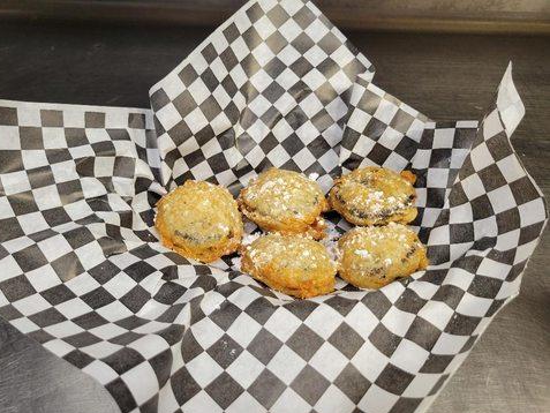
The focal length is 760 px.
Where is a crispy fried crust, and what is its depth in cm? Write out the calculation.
Pixel: (289, 264)
Edges: (242, 250), (333, 277)
Span in pixels = √((333 − 242)² + (277 − 250)²) = 95 px
Real span ≈ 5.8 cm
Distance = focal length × real span ÷ span in pixels = 760 × 5.8 ÷ 95 = 46.4 cm
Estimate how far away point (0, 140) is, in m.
0.495
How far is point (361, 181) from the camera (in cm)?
51.1
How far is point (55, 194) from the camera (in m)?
0.491
